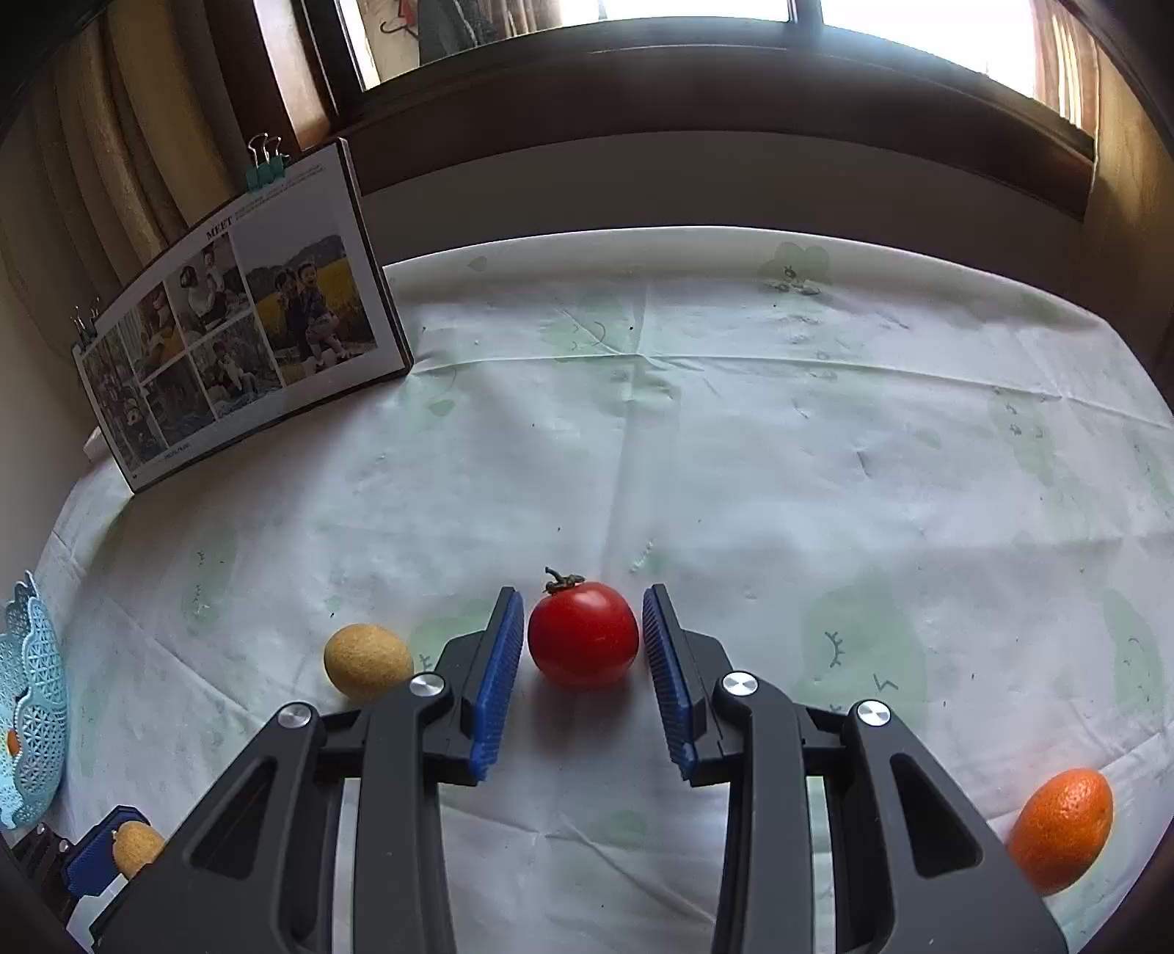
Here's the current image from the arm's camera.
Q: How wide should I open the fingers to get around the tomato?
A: 0.029 metres.
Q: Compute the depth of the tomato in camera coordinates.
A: 0.104 metres.
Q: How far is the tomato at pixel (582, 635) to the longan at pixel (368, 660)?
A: 0.063 metres.
